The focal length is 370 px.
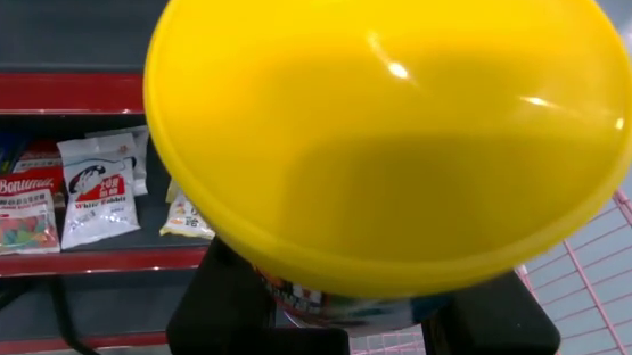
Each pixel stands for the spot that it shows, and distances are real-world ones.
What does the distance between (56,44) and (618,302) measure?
1602 millimetres

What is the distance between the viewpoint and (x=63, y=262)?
2.269ft

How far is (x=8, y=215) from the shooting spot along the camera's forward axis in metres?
0.688

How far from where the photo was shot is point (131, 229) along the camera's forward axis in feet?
2.324

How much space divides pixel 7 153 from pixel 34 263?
257 mm

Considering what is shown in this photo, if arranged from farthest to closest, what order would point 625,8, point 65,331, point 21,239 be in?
point 625,8
point 65,331
point 21,239

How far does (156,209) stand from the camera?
740 mm

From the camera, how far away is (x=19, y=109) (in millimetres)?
367

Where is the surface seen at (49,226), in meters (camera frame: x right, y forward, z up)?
(-0.496, 0.690, -0.093)

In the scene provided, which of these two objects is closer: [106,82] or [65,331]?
[106,82]

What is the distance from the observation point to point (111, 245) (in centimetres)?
69.7

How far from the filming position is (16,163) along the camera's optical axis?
75.8 cm

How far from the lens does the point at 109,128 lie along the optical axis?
855 millimetres

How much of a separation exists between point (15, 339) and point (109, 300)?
0.235 m

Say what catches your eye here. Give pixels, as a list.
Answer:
- pink cart (630, 259)
- yellow lid (391, 110)

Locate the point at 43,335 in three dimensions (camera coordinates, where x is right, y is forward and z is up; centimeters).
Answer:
(-71.5, 98.1, -41.4)

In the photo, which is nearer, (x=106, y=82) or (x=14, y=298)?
(x=106, y=82)

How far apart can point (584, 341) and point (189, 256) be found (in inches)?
46.83
